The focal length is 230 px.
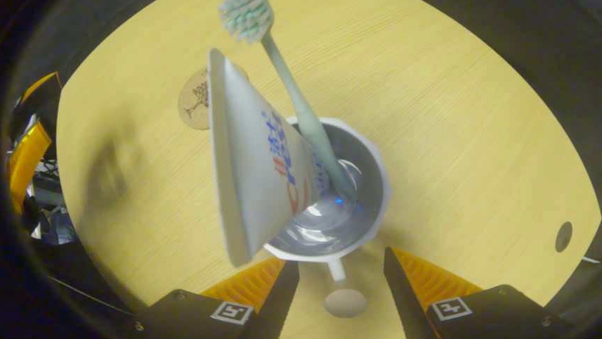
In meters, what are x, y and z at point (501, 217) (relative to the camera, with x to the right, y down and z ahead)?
(0.217, 0.068, 0.171)

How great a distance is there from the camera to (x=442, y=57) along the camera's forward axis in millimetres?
215

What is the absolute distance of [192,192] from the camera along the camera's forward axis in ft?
0.738

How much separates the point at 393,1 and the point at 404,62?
0.165 m

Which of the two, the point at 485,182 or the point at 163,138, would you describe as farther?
the point at 163,138

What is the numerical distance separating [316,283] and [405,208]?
0.119 m

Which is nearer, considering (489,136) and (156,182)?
(489,136)

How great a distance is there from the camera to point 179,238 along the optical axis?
21.8 centimetres

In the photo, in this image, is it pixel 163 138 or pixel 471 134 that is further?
pixel 163 138

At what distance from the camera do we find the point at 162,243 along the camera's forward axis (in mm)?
219

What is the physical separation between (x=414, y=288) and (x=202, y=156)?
231mm

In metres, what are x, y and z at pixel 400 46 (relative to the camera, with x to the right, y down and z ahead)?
(0.119, -0.178, 0.226)

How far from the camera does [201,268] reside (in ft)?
0.685

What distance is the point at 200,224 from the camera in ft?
0.714

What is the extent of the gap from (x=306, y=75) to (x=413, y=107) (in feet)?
0.411

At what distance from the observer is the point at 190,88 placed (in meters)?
0.250

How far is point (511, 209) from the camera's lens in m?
0.169

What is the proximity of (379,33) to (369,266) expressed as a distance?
1.028 ft

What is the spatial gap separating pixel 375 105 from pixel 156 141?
0.268m

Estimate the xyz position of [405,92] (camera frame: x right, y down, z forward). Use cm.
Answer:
(11.2, -9.6, 21.4)

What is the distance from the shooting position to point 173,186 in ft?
0.752
